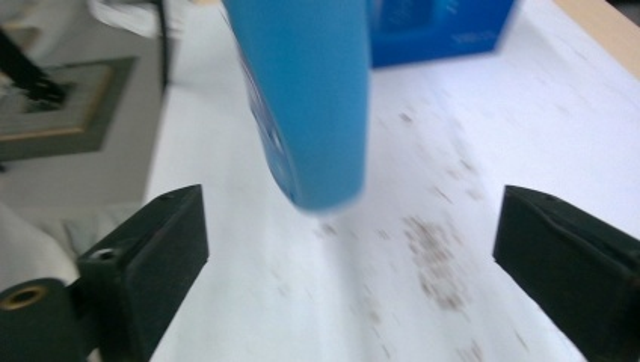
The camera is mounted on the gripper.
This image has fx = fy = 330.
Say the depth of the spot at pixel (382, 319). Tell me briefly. I'd say 22.6 cm.
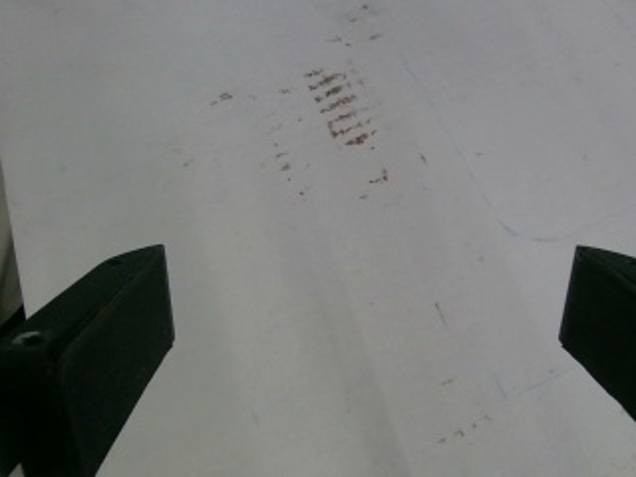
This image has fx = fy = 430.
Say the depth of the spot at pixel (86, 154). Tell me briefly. I'd say 30.4 cm.
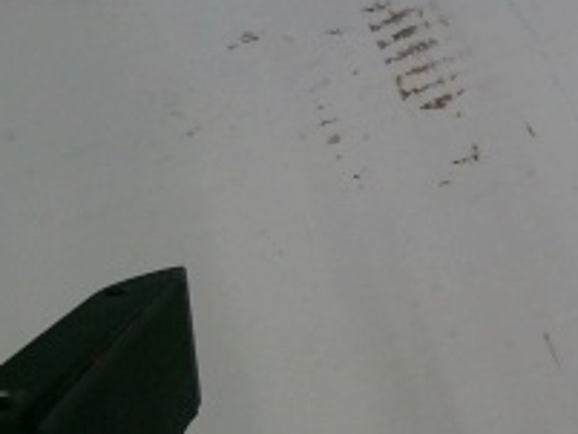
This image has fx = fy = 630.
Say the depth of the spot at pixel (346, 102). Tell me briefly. I'd say 31.4 cm.
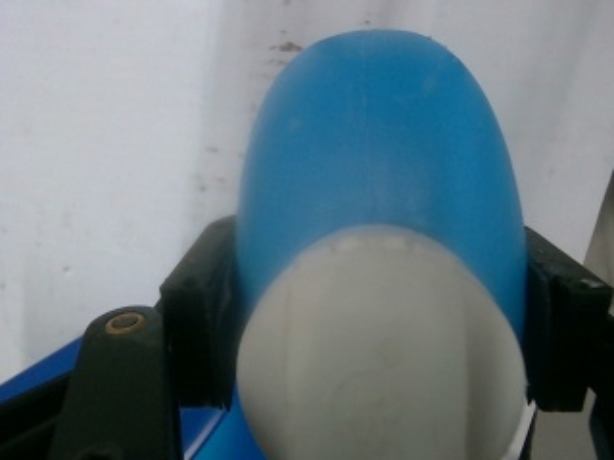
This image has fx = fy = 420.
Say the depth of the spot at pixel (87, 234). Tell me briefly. I'd say 35.7 cm.
